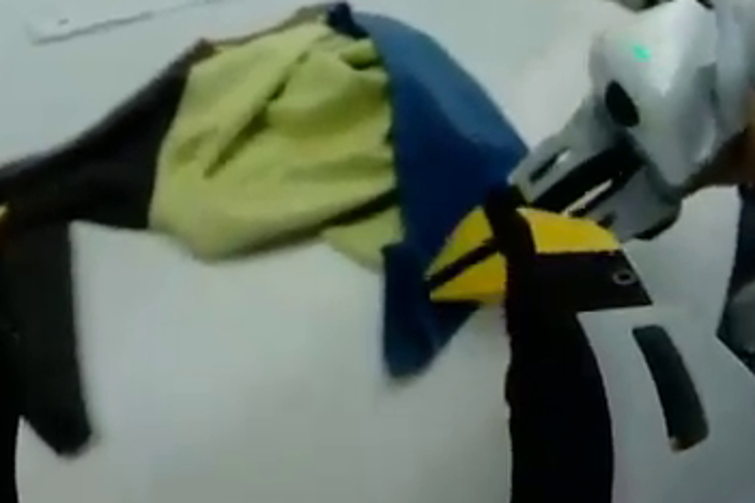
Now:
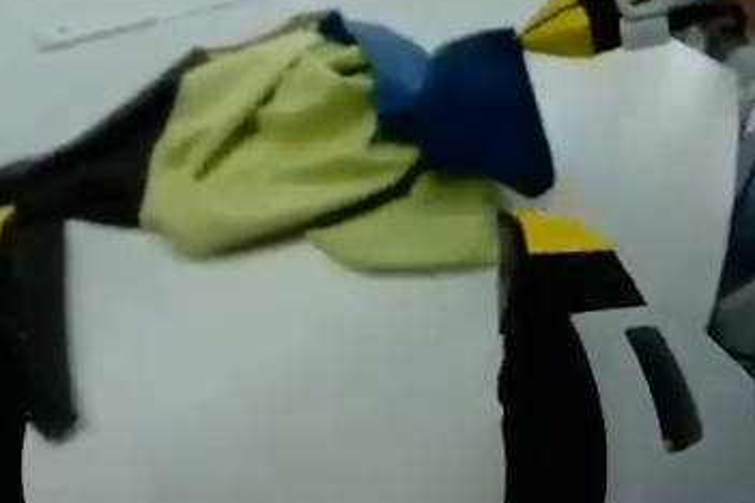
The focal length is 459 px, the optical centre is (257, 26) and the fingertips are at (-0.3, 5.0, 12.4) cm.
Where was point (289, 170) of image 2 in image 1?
[303, 168]
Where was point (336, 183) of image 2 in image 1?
[351, 181]
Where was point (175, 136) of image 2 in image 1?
[183, 133]
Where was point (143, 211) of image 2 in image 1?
[151, 212]
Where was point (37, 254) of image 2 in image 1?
[39, 256]
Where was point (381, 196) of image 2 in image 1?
[397, 194]
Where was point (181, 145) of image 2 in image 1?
[190, 141]
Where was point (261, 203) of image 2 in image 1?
[275, 202]
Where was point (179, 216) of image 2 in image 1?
[190, 216]
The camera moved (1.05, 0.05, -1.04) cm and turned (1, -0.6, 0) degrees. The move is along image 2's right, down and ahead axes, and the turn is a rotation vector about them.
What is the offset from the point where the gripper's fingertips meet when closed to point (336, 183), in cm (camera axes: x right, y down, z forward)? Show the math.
Match in image 1: (351, 181)
Lens distortion: small
Without the rotation = (351, 181) rotated by (-1, 0.6, 0) degrees = (357, 190)
Shift in x = 357 - 336 = 21 px
Pixels from centre = 357 - 257 = 100 px
Depth = (focal length * move right - pixels from centre * move ahead) / shift = (459 * 1.05 - 100 * (-1.04)) / 21 = (481.95 - (-104)) / 21 = 585.95 / 21 = 27.9 cm
Right of the camera ~ 5.1 cm
Down from the camera ~ 10.1 cm
From the fingertips = (right, down, depth) - fingertips = (5.1, 10.1, 27.9) - (-0.3, 5.0, 12.4) = (5.4, 5.1, 15.5) cm
If I closed now, would that point be between the fingertips? no
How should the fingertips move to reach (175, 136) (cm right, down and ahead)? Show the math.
Match in image 1: (183, 133)
Lens distortion: too large to triangulate
Estimated depth ~ 31.2 cm
Right of the camera ~ -5.8 cm
Down from the camera ~ 7.7 cm
From the fingertips = (right, down, depth) - fingertips = (-5.8, 7.7, 31.2) - (-0.3, 5.0, 12.4) = (-5.5, 2.7, 18.8) cm
If I closed now, would that point be between the fingertips? no
